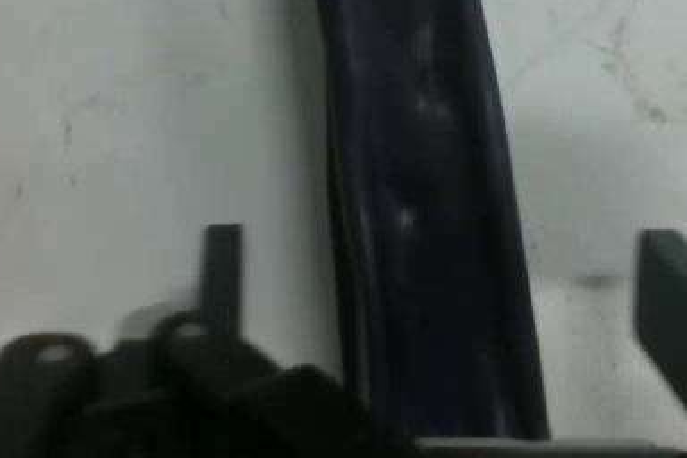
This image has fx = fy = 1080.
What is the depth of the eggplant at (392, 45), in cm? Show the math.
Real size ≈ 3.1 cm
Endpoints: (327, 54), (485, 33)
Size in the image = √((485 - 327)² + (54 - 33)²) = 159 px
Depth = focal length × real size / size in the image = 1080 × 3.1 / 159 = 21.1 cm
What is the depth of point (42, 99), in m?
0.235
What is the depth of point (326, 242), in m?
0.227
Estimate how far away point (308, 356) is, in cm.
22.7
